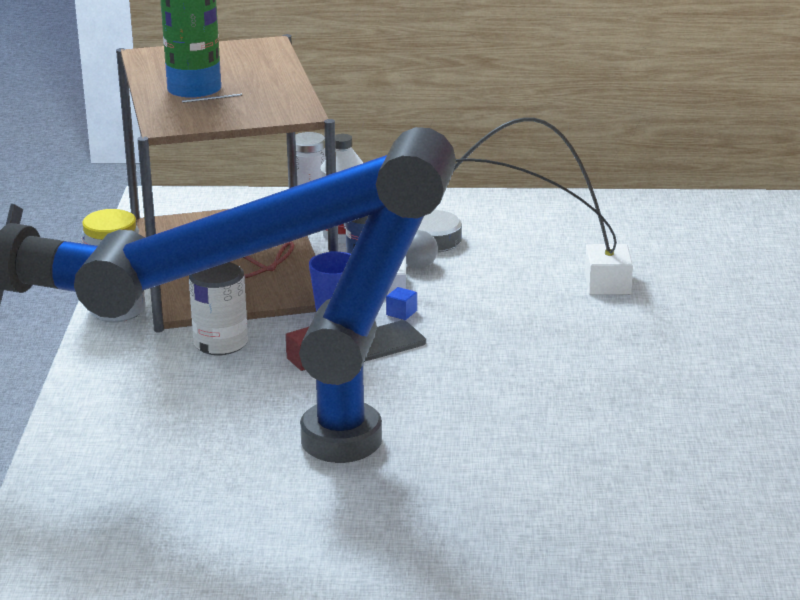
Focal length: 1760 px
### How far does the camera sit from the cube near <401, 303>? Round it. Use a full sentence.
Measured from the camera, the cube near <401, 303> is 2.5 metres away.

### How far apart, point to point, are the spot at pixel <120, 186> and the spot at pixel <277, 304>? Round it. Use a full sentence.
Taking depth into account, the spot at pixel <120, 186> and the spot at pixel <277, 304> are 2.2 metres apart.

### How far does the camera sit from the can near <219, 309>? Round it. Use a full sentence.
From the lens, the can near <219, 309> is about 2.3 metres away.

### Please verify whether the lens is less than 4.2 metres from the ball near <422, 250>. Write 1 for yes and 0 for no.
1

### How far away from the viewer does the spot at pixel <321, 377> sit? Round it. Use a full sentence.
The camera sees the spot at pixel <321, 377> at a depth of 2.1 metres.

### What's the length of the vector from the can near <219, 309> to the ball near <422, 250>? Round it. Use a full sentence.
The real-world distance between the can near <219, 309> and the ball near <422, 250> is approximately 0.4 metres.

